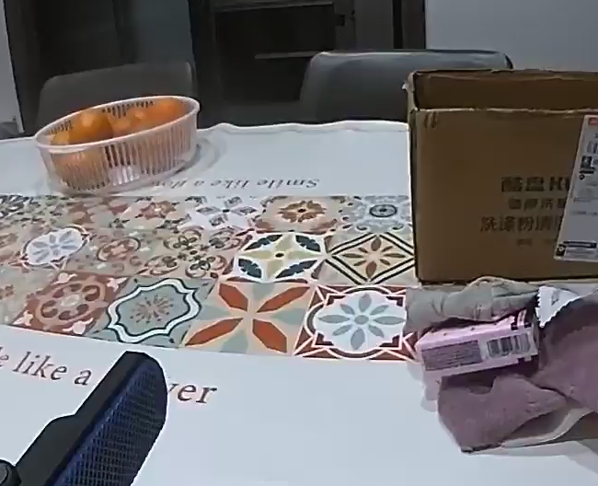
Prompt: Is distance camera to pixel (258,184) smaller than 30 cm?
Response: No

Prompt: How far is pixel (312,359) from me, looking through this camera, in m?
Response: 0.402 m

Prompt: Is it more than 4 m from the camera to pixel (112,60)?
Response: No

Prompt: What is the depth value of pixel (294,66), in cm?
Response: 355.7 cm

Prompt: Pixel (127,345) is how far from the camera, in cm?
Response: 43.9 cm

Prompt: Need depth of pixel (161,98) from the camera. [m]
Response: 0.859 m

